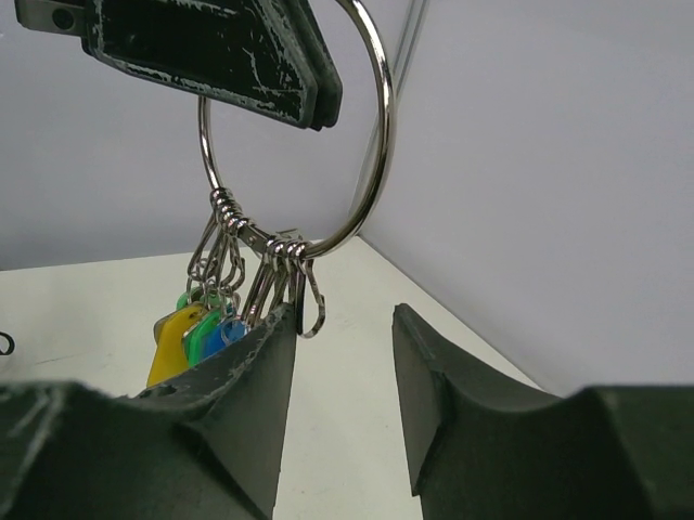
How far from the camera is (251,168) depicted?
0.824m

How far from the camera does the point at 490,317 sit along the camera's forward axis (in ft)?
2.597

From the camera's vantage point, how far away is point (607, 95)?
600mm

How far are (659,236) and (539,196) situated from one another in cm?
18.1

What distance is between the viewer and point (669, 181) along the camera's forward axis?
1.824 feet

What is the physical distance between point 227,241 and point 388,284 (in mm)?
719

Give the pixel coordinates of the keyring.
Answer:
(386, 140)

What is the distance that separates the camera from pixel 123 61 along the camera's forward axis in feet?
0.439

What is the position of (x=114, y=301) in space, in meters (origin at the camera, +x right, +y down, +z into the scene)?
(-0.342, 0.056, 0.611)

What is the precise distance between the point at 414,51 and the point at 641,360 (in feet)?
2.276

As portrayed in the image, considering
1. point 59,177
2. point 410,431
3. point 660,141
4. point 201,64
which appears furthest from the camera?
point 59,177

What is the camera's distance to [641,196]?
0.583 metres

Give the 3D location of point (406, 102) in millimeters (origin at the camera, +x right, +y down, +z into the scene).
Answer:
(122, -343, 896)

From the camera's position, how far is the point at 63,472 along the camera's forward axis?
0.032m

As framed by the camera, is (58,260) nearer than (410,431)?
No

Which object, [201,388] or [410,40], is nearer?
[201,388]

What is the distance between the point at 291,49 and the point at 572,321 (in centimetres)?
69.4

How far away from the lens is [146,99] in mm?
654
